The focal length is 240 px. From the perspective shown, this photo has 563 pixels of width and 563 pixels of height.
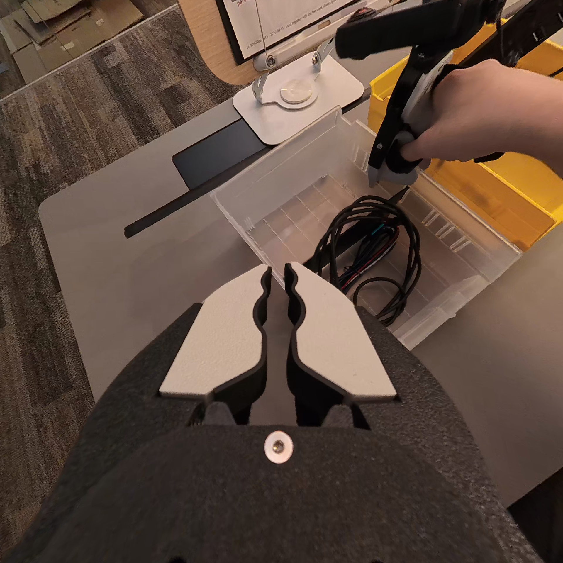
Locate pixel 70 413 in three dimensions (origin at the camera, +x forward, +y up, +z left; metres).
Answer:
(1.051, -0.588, 0.939)

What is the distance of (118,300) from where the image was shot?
1.254 ft

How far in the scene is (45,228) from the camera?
440mm

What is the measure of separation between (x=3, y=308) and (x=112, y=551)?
74.46 inches

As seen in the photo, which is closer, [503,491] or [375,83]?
[503,491]

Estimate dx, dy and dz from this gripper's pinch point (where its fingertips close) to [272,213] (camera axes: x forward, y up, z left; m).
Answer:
(0.251, 0.106, 0.014)

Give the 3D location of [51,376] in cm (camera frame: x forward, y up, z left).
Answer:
(111.1, -44.5, 108.2)

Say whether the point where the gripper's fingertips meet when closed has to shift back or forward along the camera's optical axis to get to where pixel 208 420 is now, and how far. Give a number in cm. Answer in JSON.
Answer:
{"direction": "back", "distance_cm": 8.7}

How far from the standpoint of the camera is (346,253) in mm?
350

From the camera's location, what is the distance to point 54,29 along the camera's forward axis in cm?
194.6

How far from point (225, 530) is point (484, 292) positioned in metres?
0.41

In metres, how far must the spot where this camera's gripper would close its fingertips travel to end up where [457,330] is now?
0.30

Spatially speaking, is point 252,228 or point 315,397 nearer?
point 315,397

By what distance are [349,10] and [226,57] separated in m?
0.18

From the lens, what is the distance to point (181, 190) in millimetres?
433

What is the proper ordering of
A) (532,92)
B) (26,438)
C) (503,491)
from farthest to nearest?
(26,438) → (503,491) → (532,92)

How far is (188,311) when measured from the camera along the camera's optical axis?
0.299 feet

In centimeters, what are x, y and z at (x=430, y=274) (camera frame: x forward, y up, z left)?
(33.6, 1.1, -21.3)

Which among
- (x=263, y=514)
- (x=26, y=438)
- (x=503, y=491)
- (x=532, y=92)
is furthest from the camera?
(x=26, y=438)

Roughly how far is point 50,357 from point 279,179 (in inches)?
57.31

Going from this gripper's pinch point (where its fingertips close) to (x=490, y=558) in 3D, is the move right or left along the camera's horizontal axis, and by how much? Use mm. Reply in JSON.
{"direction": "right", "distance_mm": 34}

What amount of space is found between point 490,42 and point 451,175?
19.4 cm

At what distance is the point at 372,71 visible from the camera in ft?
1.54

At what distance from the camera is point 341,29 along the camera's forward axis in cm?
22.4

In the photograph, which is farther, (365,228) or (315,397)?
(365,228)

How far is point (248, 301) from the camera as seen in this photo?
0.10m

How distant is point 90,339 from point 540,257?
0.67 metres
